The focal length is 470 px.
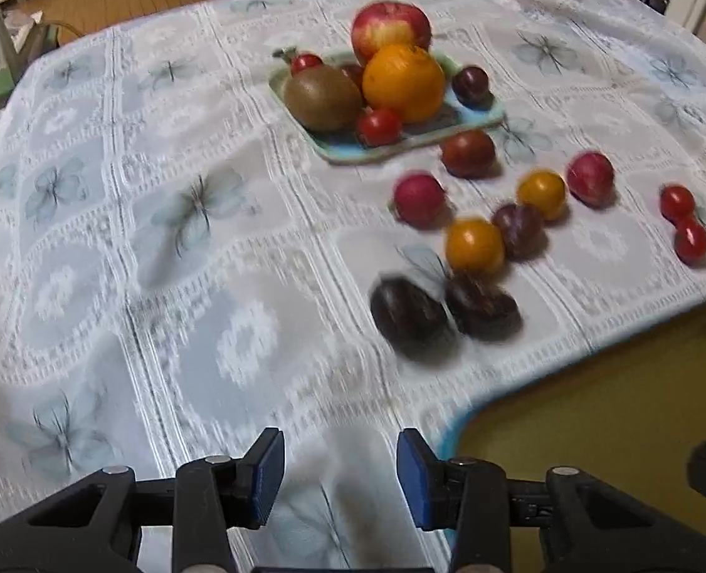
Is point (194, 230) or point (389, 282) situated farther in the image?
point (194, 230)

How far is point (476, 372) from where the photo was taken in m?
0.245

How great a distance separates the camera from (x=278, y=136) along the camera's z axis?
13.99 inches

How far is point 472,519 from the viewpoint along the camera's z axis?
0.240 ft

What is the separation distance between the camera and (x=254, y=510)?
0.095 m

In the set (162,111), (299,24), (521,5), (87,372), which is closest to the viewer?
(87,372)

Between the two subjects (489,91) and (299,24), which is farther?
(299,24)

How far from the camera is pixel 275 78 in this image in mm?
402

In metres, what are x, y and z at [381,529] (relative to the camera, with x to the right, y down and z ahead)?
(0.013, 0.107, 0.186)

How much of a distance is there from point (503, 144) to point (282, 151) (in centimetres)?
18.2

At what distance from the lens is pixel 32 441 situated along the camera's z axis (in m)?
0.232

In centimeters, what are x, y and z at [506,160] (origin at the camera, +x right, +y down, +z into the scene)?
(12.5, -10.4, 35.8)

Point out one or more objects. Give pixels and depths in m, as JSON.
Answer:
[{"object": "patterned tablecloth", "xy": [189, 273], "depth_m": 0.286}, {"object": "small blue-green dish", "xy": [402, 141], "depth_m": 0.362}]

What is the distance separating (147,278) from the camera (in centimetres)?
28.3

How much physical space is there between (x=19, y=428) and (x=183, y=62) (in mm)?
407

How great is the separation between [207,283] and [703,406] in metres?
0.336

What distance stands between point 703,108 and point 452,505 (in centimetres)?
62.0

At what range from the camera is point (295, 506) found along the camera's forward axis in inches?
7.69
